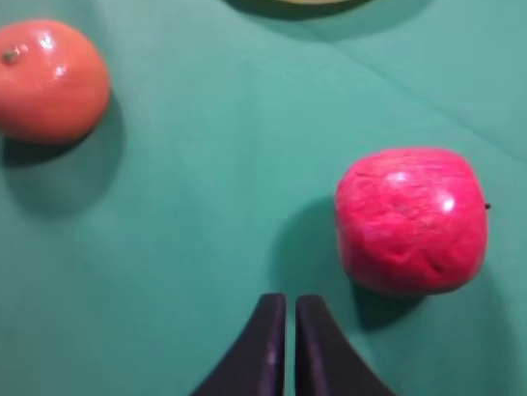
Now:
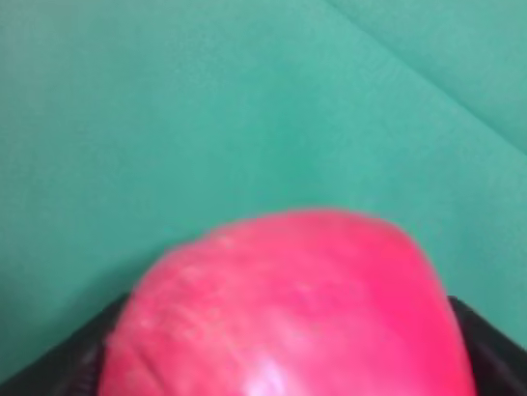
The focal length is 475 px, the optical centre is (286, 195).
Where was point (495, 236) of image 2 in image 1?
[496, 187]
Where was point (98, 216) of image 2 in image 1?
[310, 178]
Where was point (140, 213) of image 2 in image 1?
[328, 177]
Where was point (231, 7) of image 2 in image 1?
[366, 94]
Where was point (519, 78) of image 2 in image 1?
[498, 118]
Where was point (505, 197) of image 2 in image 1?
[498, 169]
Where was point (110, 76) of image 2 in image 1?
[316, 122]
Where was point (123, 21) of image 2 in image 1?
[322, 101]
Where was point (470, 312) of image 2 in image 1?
on the gripper
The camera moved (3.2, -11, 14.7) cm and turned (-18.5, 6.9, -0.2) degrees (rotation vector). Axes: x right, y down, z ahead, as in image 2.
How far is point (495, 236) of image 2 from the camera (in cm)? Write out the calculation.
Match in image 1: (496, 187)
Lens distortion: small
With the camera's turn undone = (496, 187) rotated by (18.5, -6.9, 0.2) degrees = (441, 32)
Shift in y = 32 - 236 = -204 px
Pixels from centre = 32 - 195 = -163 px
Depth = (focal length * move down - pixels from centre * move ahead) / shift = (475 * (-11) - (-163) * 14.7) / (-204) = (-5225 - (-2396.1)) / (-204) = -2828.9 / (-204) = 13.9 cm
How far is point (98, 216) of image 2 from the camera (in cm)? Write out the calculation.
Match in image 1: (310, 178)
Lens distortion: small
With the camera's turn undone = (310, 178) rotated by (18.5, -6.9, 0.2) degrees = (252, 17)
Shift in y = 17 - 216 = -199 px
Pixels from centre = 17 - 195 = -178 px
Depth = (focal length * move down - pixels from centre * move ahead) / shift = (475 * (-11) - (-178) * 14.7) / (-199) = (-5225 - (-2616.6)) / (-199) = -2608.4 / (-199) = 13.1 cm
